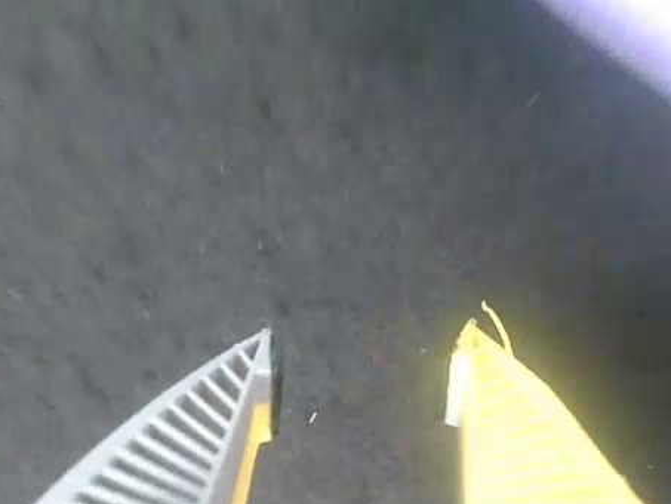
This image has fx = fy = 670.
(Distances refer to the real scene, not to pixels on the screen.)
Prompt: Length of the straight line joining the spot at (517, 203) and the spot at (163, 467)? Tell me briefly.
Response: Straight line: 152 millimeters.

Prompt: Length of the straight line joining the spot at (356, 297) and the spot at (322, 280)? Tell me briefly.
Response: Straight line: 13 millimeters.

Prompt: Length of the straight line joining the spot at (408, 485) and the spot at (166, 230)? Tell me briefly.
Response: Straight line: 120 millimeters.

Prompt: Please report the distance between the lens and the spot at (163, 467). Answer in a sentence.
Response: It's about 93 millimeters away.

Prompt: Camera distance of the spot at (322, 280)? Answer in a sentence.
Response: It's about 224 millimeters away.

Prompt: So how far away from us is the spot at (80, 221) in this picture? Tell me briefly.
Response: 230 millimeters or so.

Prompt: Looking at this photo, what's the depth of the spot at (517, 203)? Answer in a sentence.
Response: That's 213 millimeters.

